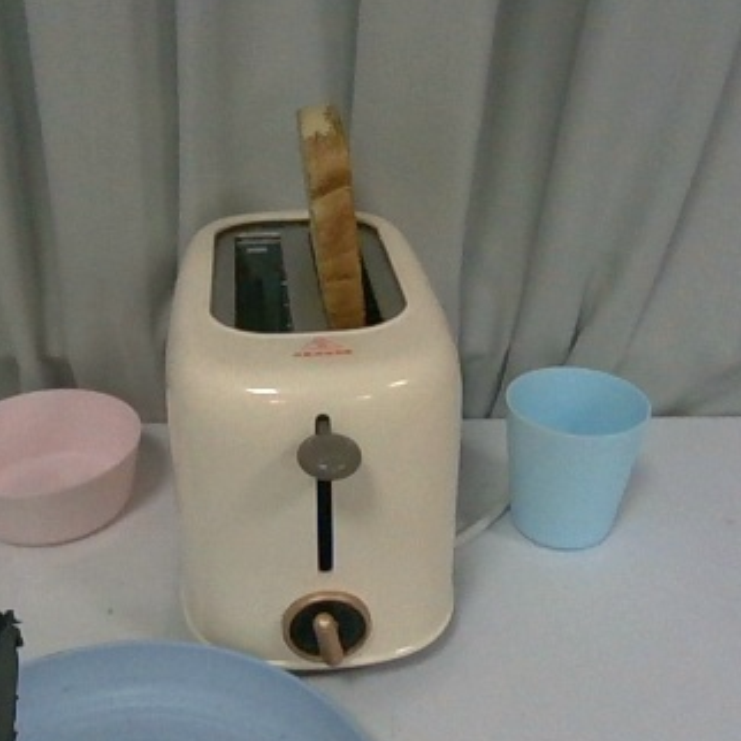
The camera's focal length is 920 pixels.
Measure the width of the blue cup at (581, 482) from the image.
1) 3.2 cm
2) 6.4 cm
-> 2
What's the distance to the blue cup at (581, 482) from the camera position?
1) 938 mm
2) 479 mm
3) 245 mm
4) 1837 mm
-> 2
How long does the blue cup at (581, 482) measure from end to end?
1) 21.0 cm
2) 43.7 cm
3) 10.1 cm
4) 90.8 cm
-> 3
